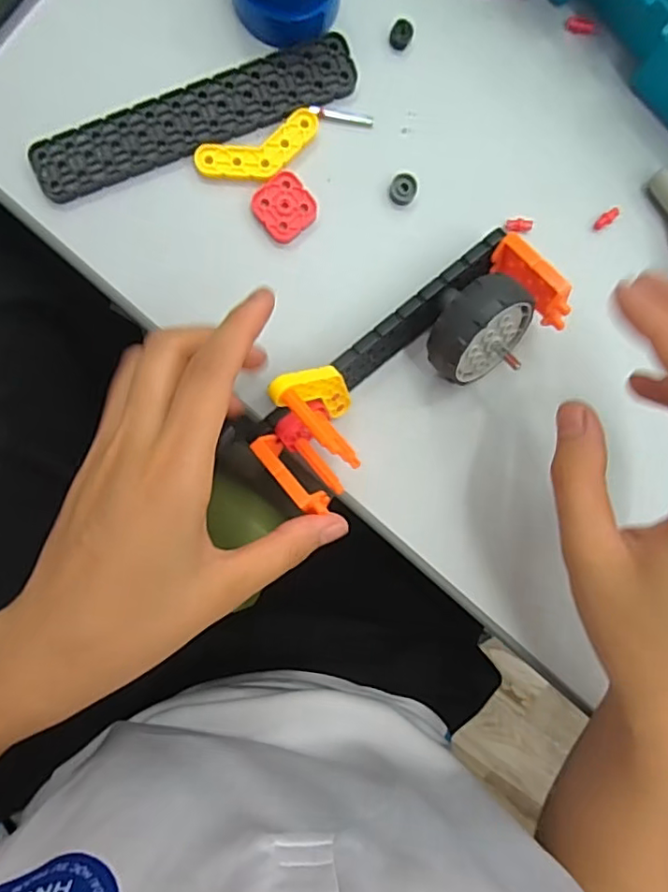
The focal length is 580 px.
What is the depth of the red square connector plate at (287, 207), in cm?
27.0
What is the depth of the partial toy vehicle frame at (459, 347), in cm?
26.0
